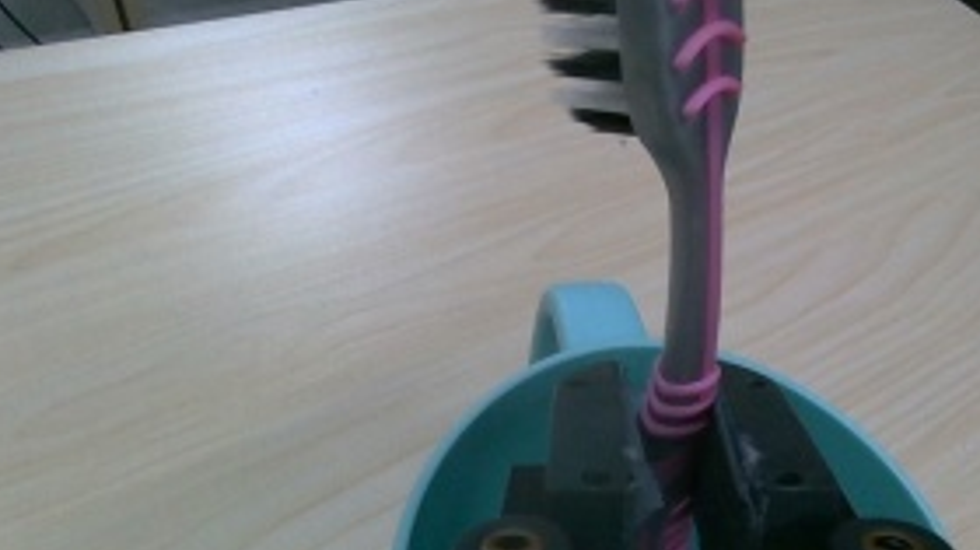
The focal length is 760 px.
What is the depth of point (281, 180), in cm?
27.6
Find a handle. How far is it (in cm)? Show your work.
Position in the image: (586, 310)
Opposite edges: (537, 325), (634, 308)
Span in the image = √((634 − 537)² + (325 − 308)²) = 98 px
True span ≈ 2.0 cm
Depth = focal length × true span ÷ span in the image = 760 × 2.0 ÷ 98 = 15.5 cm
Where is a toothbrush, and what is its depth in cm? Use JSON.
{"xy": [645, 36], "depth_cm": 7.7}
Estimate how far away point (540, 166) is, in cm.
30.9
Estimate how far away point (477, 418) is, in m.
0.096
